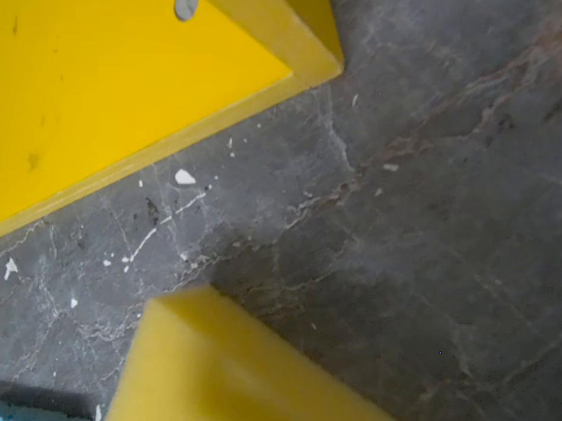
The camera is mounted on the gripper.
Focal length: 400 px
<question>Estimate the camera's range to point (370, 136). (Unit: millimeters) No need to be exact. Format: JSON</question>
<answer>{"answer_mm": 118}</answer>
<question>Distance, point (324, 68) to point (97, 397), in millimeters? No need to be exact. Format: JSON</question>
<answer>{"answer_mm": 152}</answer>
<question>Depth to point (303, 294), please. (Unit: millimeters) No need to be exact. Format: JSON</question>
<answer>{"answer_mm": 127}</answer>
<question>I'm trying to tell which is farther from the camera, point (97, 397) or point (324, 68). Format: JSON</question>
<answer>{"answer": "point (97, 397)"}</answer>
